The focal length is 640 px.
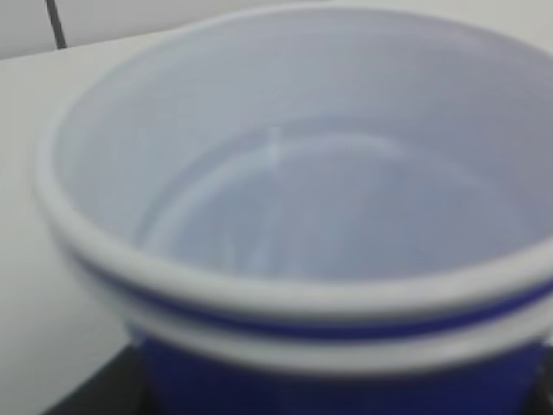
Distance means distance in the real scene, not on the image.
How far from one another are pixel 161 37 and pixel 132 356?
0.800ft

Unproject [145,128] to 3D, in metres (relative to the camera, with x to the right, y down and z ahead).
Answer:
(-0.021, -0.013, 0.104)

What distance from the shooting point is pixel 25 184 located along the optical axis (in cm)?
22.0

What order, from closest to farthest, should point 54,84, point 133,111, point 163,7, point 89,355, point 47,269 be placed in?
point 133,111
point 89,355
point 47,269
point 54,84
point 163,7

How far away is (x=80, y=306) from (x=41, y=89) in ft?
0.424

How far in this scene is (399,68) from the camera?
4.51 inches

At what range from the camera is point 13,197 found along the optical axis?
215 millimetres

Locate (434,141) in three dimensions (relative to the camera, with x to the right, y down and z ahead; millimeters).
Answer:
(29, -12, 115)

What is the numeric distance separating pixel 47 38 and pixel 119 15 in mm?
34

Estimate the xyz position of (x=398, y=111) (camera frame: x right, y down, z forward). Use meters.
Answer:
(0.023, -0.018, 0.117)

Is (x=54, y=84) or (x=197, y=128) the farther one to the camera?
(x=54, y=84)

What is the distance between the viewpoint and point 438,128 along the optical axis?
0.114 m

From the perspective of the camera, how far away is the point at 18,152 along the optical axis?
0.774ft

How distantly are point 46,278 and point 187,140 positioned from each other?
9.5 cm

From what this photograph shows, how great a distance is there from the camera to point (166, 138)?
10.7 cm

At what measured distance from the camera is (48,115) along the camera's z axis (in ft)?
0.816

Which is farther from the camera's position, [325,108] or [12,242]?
[12,242]

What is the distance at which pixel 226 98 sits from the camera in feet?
0.368

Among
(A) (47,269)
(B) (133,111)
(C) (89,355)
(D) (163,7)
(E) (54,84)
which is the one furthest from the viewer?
(D) (163,7)

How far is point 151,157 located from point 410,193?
0.047 metres

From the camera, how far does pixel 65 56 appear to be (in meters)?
0.295

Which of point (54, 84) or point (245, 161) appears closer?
point (245, 161)

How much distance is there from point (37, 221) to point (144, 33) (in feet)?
0.478
